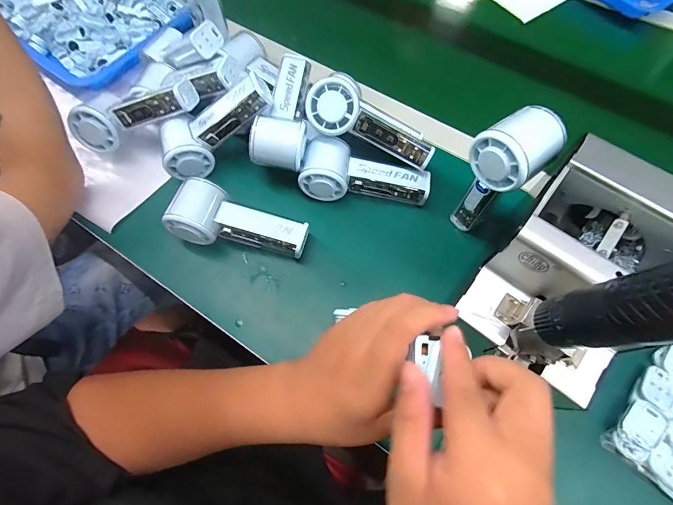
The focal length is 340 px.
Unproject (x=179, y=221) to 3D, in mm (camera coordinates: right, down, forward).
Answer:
(-169, -33, 368)

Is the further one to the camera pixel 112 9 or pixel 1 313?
pixel 112 9

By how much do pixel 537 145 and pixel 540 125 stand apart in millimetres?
19

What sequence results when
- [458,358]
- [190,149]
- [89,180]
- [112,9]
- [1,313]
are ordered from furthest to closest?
[112,9]
[89,180]
[190,149]
[1,313]
[458,358]

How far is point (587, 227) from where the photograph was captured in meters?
0.317

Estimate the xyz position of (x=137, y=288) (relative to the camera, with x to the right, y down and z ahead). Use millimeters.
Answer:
(-338, 61, 581)

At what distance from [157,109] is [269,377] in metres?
0.339

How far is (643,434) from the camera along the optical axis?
31.3cm

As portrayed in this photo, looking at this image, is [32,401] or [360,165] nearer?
[32,401]

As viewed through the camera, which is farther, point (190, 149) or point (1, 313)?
point (190, 149)

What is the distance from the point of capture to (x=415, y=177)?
0.409m

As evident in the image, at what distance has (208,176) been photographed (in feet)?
1.448

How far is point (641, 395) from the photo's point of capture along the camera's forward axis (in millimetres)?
331

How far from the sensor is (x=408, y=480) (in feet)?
0.546

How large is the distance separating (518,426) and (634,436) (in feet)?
0.841

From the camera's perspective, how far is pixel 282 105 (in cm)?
40.7

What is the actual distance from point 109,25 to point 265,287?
0.481 metres

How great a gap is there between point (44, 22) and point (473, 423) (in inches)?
28.97

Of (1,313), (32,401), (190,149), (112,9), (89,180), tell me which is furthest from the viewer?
(112,9)

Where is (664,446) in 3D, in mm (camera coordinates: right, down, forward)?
(300, 178, 313)

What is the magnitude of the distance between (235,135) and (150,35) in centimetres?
24.8

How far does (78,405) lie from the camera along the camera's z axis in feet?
0.864

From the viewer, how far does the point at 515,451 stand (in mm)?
154
